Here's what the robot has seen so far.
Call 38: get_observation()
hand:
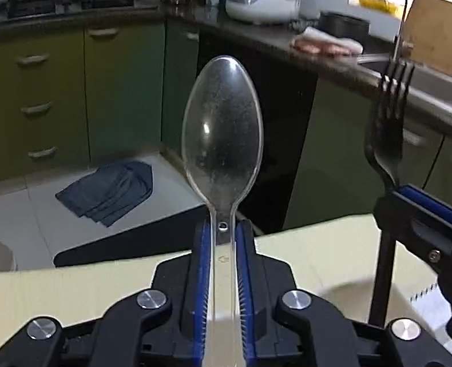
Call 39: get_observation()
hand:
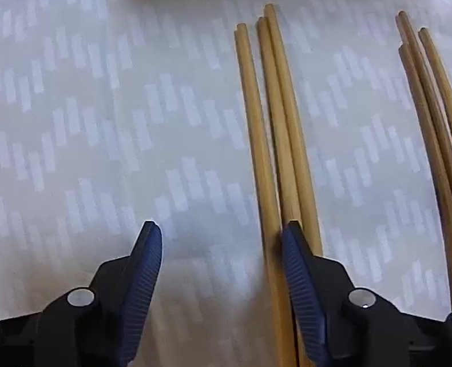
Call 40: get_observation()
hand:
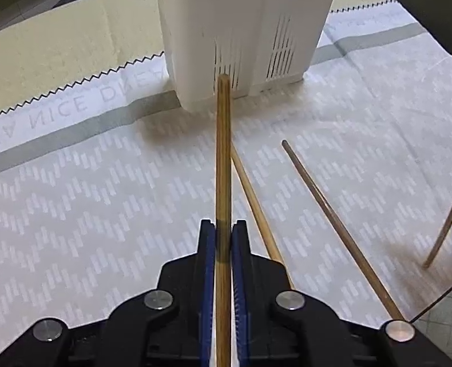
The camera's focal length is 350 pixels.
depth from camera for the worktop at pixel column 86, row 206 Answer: 27.9 centimeters
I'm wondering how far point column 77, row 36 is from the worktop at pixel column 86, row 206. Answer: 21.5 centimeters
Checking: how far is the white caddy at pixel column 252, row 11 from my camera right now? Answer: 23.0 centimeters
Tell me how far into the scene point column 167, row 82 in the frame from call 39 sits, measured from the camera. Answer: 13.5 centimeters
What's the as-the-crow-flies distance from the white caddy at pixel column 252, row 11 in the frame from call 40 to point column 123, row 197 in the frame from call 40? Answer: 17.9 centimeters
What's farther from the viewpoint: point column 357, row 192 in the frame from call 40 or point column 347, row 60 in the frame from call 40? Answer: point column 347, row 60 in the frame from call 40
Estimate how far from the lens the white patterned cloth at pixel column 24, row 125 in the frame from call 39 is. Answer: 12.7 centimeters
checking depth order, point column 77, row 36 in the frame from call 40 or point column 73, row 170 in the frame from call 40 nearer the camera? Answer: point column 73, row 170 in the frame from call 40
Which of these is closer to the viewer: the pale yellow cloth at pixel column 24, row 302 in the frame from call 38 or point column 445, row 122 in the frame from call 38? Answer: the pale yellow cloth at pixel column 24, row 302 in the frame from call 38
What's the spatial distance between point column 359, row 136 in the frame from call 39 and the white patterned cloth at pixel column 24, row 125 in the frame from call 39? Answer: 14.2 centimeters
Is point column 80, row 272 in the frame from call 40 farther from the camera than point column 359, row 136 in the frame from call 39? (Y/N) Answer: Y
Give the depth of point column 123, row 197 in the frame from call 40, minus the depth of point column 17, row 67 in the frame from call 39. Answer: 15.6 centimeters
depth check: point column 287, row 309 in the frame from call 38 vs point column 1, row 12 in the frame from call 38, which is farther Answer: point column 1, row 12 in the frame from call 38
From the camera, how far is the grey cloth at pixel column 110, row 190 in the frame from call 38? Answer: 160.5 centimeters
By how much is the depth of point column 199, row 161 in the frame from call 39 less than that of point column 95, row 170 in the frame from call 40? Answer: 15.9 centimeters
